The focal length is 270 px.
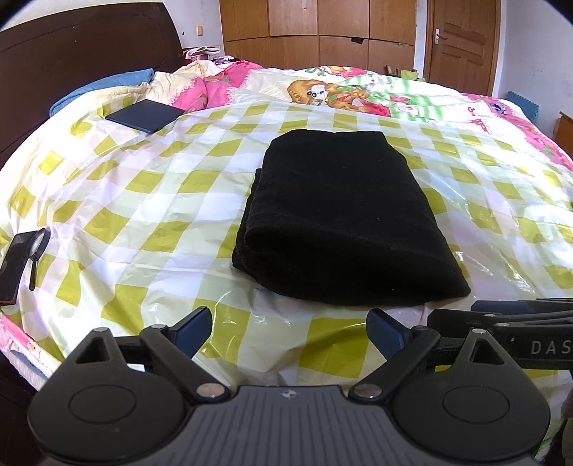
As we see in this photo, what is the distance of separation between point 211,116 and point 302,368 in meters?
0.601

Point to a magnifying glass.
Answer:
(39, 252)

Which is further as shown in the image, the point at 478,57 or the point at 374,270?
the point at 478,57

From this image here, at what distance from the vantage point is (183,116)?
0.625 meters

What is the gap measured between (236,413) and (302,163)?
9.79 inches

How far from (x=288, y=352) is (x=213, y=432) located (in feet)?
0.511

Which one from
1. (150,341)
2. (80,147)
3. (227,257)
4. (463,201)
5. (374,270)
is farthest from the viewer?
(80,147)

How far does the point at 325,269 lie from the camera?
0.660 feet

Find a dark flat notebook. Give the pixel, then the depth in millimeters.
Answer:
(144, 115), 582 millimeters

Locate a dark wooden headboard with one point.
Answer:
(72,53)

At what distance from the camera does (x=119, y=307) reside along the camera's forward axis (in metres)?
0.225

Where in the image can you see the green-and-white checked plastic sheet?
(143, 200)

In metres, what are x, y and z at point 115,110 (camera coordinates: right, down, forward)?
(-0.467, -0.368, 0.541)

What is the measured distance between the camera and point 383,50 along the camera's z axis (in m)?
1.621

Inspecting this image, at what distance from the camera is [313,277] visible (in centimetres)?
20.8

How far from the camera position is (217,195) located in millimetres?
337

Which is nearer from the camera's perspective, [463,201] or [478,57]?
[463,201]

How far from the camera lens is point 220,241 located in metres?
0.277

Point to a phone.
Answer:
(14,265)

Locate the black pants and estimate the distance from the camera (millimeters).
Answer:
(340, 218), 217 millimeters

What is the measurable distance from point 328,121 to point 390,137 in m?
0.127

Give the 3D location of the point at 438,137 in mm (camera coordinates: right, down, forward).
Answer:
(333, -248, 501)

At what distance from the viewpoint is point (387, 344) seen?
0.366 ft
